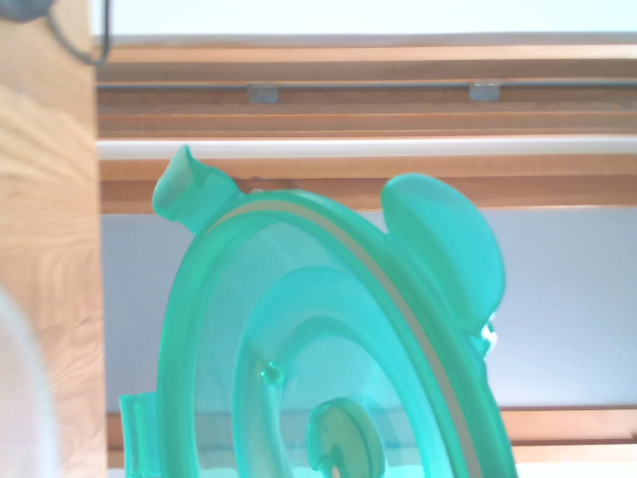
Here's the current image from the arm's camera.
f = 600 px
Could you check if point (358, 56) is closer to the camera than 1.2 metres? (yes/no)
Yes.
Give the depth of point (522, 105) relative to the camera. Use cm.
152.3 centimetres.
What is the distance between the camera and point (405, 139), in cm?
155.8 centimetres.
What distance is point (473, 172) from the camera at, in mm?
1678 millimetres.
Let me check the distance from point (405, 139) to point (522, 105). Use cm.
29.8 centimetres.
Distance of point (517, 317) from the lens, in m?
1.666 metres.
